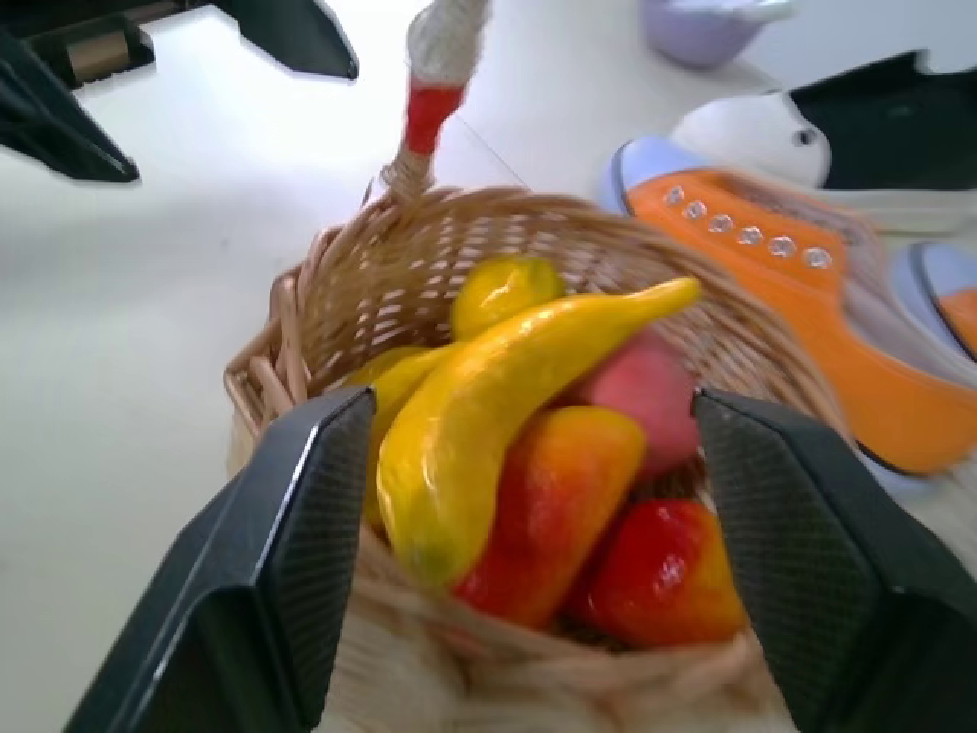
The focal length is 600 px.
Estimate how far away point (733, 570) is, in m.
0.089
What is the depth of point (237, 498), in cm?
6.5
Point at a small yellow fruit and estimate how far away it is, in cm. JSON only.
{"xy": [504, 287], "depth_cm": 24.2}
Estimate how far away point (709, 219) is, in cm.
32.0
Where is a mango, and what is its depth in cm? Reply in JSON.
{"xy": [553, 497], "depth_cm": 19.3}
